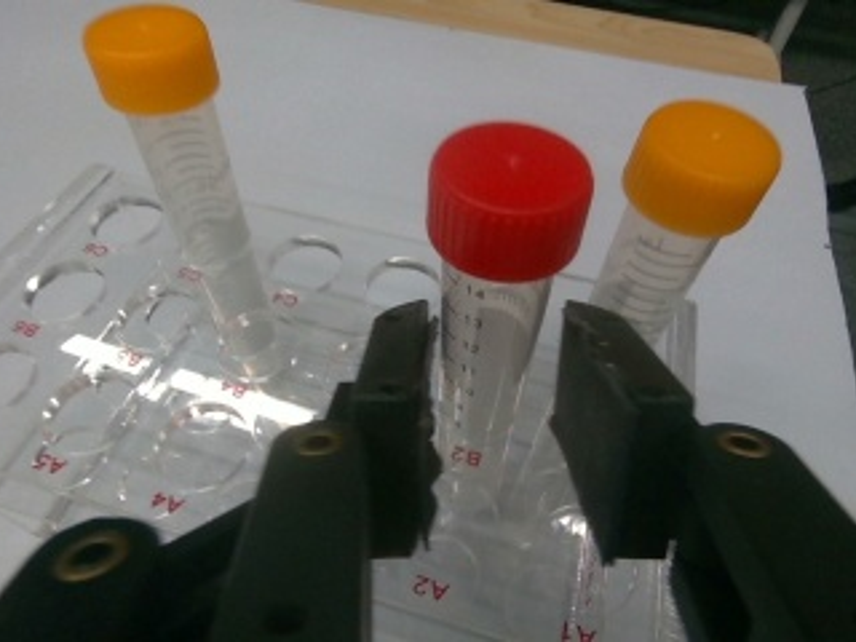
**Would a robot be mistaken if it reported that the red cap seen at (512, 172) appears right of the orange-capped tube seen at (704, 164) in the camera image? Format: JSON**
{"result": "yes"}

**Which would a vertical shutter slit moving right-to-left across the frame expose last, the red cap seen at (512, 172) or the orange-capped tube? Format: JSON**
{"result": "the red cap"}

